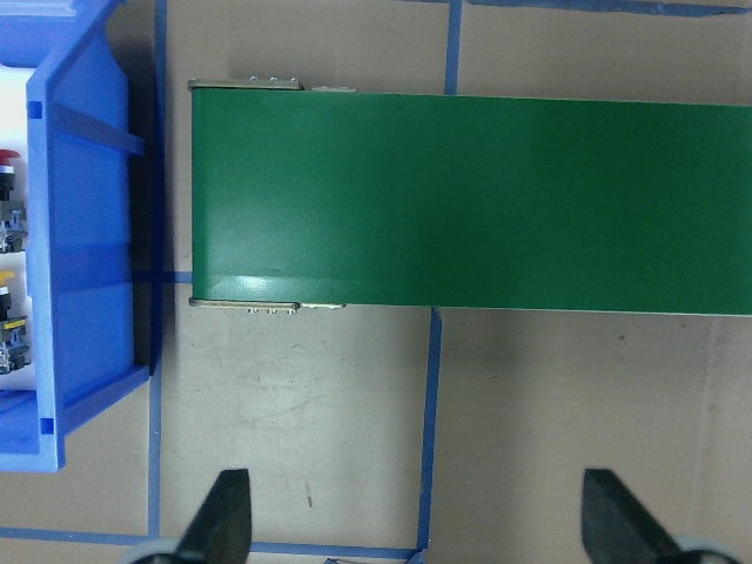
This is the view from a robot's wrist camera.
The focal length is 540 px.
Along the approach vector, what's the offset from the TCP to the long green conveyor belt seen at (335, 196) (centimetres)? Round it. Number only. 24
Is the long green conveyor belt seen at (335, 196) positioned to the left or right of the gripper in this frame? left
